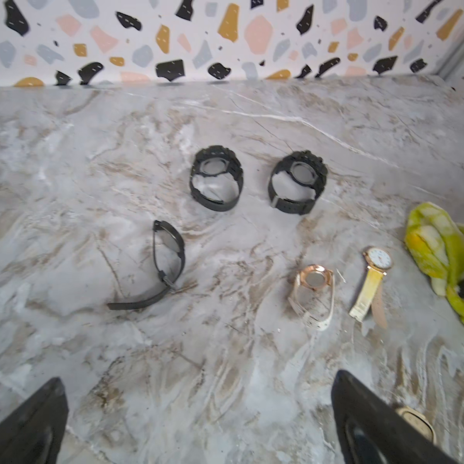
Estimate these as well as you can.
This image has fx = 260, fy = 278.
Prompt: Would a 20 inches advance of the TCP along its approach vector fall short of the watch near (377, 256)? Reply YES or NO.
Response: NO

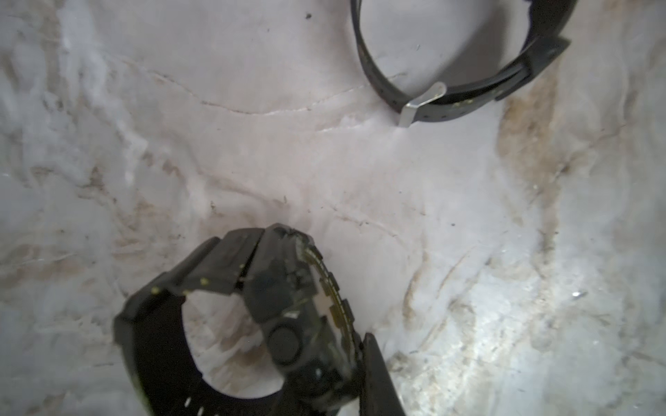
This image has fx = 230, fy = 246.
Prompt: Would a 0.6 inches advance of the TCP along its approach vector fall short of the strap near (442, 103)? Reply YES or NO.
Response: YES

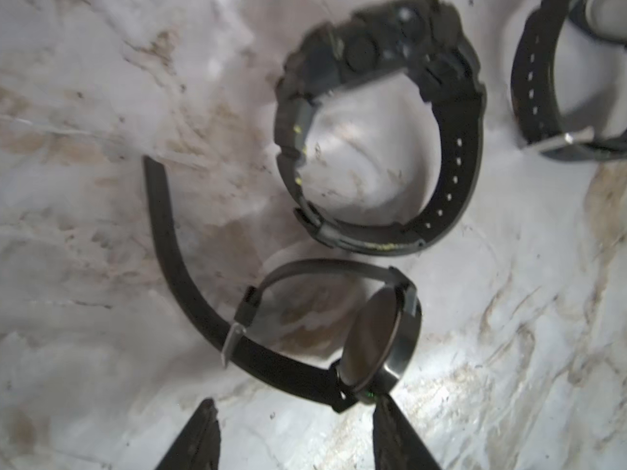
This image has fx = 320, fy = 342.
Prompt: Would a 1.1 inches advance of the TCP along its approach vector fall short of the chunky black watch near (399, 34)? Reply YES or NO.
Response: YES

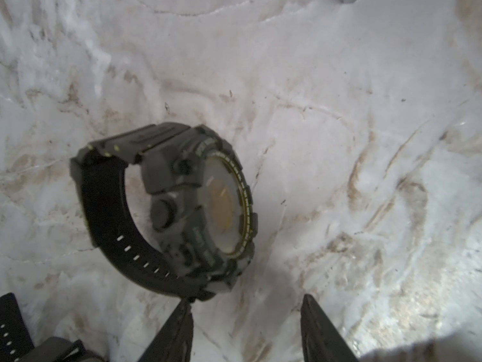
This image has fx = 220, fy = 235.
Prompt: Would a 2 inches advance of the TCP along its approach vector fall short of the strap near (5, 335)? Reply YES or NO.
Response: NO

